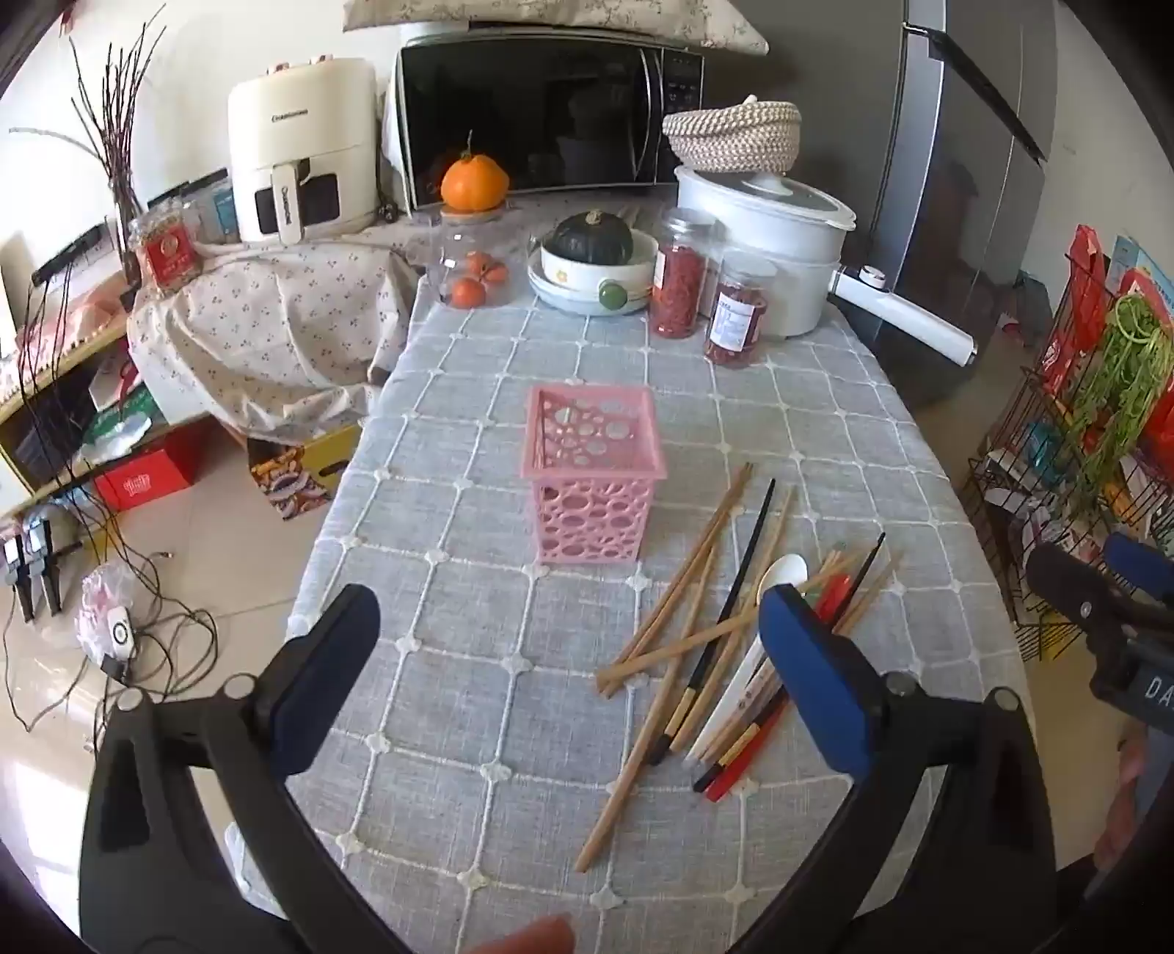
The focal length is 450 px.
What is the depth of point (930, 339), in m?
0.392
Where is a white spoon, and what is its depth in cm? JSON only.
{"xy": [789, 568], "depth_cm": 28.3}
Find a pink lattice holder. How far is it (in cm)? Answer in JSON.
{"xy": [601, 505], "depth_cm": 25.7}
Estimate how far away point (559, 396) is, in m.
0.283
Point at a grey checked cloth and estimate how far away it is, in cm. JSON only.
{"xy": [454, 789], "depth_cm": 19.7}
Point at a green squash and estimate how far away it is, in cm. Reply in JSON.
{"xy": [593, 236], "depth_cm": 48.4}
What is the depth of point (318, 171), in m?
0.455
